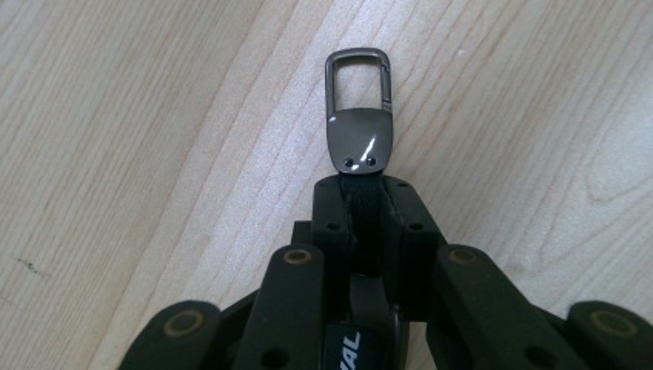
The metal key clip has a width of 0.02m.
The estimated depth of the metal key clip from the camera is 0.09m.
